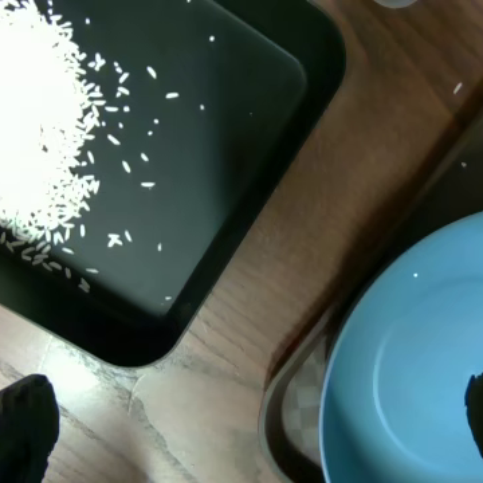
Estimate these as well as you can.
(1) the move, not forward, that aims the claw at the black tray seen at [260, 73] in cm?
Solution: 0.1 to the right; 5.2 up
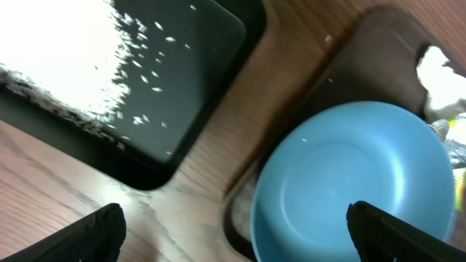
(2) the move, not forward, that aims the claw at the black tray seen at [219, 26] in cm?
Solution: 1.4 to the left; 6.3 up
